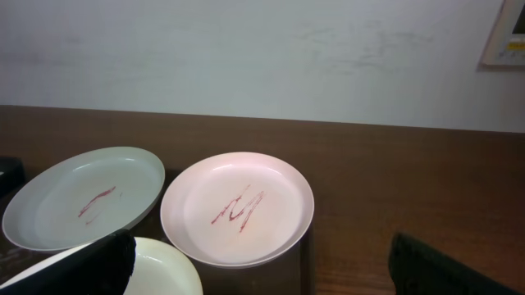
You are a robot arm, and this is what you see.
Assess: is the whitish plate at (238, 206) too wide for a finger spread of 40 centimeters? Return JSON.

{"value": false}

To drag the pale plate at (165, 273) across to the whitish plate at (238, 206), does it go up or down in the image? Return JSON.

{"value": "up"}

